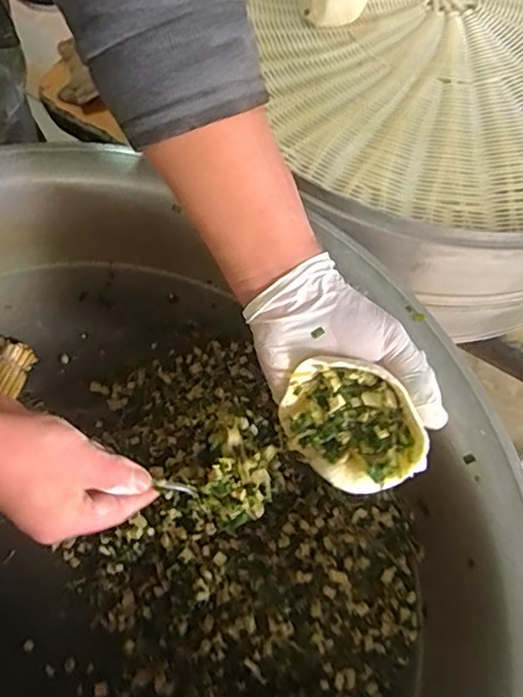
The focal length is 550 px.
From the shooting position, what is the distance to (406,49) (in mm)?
507

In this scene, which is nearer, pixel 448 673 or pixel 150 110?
pixel 150 110

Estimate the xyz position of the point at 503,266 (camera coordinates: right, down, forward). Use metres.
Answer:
(0.198, -0.067, 0.449)

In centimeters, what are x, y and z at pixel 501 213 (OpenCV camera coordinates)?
(19.3, -10.8, 44.3)

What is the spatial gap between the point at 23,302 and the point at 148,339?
127 mm

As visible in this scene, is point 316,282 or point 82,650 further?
point 82,650

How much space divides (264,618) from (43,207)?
1.274 ft

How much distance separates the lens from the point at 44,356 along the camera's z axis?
57.9 centimetres

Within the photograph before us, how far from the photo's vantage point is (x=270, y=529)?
473 millimetres

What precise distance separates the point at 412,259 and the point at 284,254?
0.149 m

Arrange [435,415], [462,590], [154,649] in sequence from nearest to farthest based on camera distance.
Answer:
[435,415]
[462,590]
[154,649]

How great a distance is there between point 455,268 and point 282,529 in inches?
10.36

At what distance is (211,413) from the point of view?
0.488m

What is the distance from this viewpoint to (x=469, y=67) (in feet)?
1.658

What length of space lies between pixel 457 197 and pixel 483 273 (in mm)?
67

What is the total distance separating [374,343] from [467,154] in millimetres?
221

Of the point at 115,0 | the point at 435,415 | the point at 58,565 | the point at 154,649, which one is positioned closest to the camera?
the point at 115,0

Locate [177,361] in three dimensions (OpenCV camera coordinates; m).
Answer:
(-0.088, 0.013, 0.577)

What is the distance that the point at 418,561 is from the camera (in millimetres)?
429

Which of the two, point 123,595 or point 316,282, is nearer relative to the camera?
point 316,282

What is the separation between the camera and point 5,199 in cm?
47.0

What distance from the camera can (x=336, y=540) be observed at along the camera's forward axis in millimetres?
443

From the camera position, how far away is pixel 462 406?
39.1 cm
